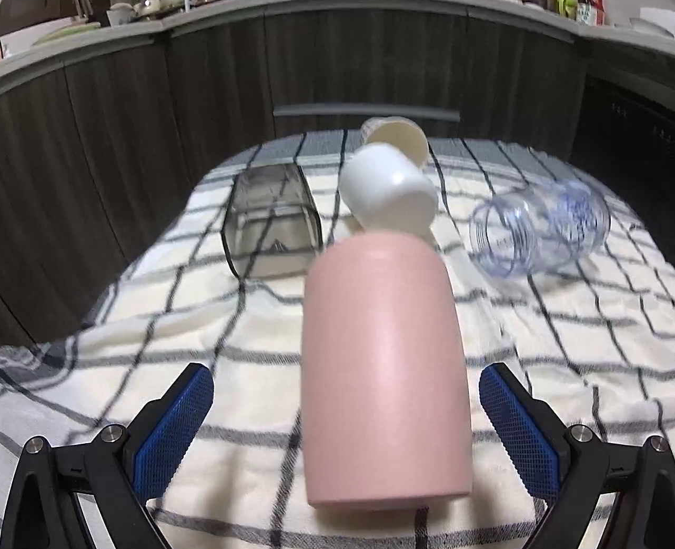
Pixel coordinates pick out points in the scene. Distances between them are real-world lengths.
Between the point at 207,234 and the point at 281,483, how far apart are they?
22.4cm

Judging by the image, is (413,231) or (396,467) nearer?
(396,467)

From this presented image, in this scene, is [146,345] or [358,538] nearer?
[358,538]

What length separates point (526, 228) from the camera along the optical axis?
18.3 cm

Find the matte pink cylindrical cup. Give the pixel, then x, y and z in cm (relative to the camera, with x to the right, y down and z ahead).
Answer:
[384,369], at (1.5, 3.0, 9.8)

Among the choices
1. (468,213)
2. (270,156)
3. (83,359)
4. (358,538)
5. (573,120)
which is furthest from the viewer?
(573,120)

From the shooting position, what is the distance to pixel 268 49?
0.791m

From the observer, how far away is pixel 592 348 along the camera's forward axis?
0.164 m

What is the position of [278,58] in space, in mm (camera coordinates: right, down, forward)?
(-185, -653, 809)

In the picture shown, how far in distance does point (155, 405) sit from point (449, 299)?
114 mm

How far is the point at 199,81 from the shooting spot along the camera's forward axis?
2.859 feet

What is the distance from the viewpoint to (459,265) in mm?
231

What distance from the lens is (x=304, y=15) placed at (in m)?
0.709

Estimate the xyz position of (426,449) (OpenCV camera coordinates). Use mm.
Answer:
(26, 51, 82)

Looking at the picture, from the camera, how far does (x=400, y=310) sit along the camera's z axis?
0.111 metres

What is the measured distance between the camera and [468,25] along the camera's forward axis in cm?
65.5

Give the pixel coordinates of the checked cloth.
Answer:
(587, 338)

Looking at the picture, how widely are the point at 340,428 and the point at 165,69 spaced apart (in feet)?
3.972

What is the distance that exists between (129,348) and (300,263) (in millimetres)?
138
